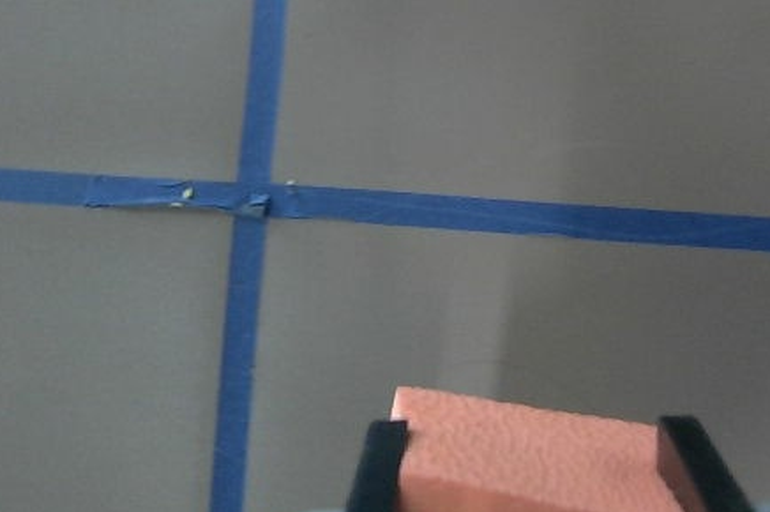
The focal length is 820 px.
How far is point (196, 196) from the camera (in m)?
0.23
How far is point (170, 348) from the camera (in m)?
0.23
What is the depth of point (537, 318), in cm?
22.9
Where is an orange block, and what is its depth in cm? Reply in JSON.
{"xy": [521, 498], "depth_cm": 12.8}
